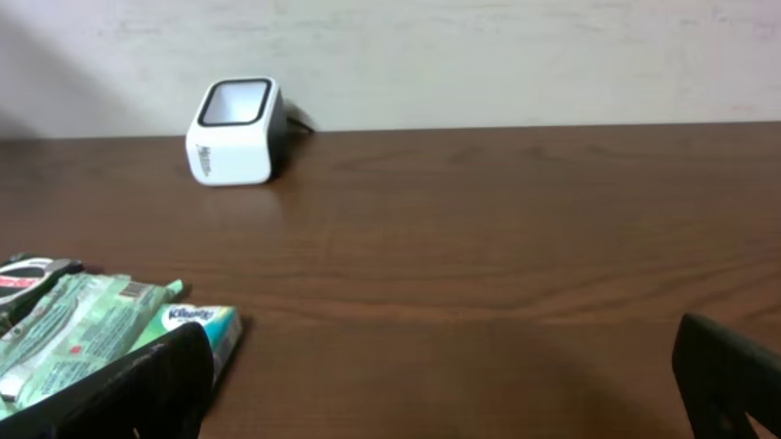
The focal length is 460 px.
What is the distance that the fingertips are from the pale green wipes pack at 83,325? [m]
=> 0.297
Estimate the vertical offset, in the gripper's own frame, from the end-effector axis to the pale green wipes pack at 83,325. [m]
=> down: 0.121
